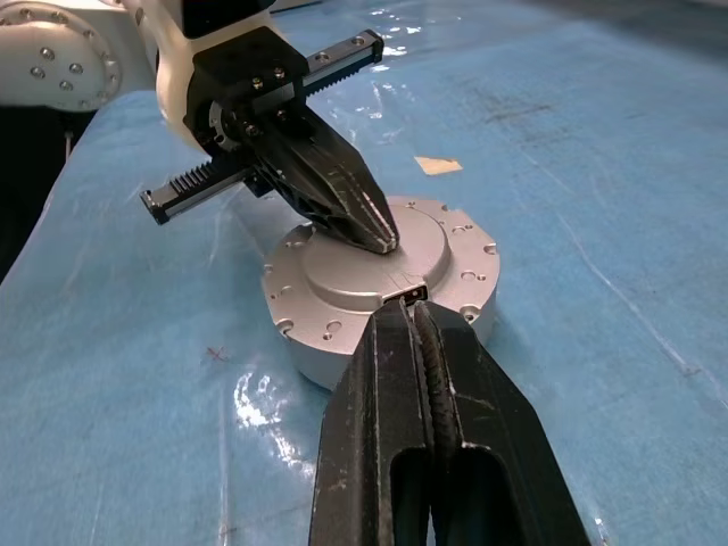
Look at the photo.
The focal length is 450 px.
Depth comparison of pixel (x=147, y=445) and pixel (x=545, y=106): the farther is pixel (x=545, y=106).
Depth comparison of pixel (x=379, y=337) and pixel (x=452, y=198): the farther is pixel (x=452, y=198).
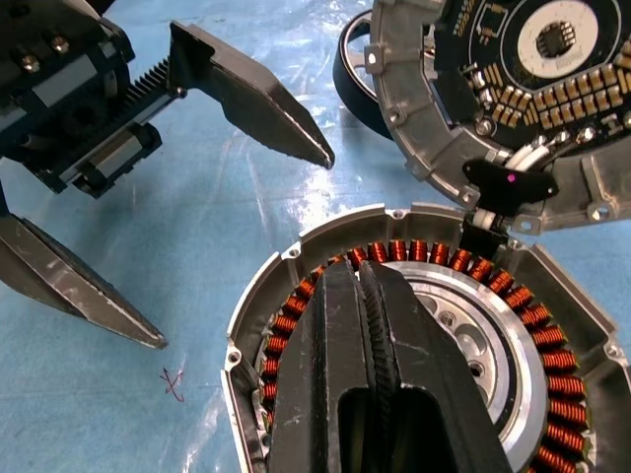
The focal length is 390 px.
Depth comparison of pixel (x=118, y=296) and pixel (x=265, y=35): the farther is pixel (x=265, y=35).
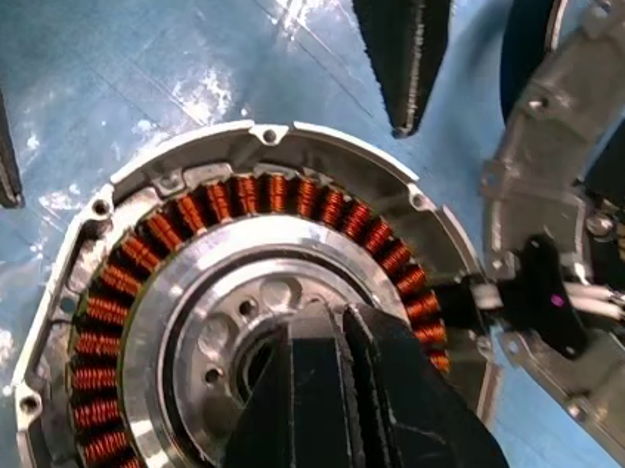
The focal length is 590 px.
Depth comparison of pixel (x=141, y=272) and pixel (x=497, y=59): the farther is pixel (x=497, y=59).
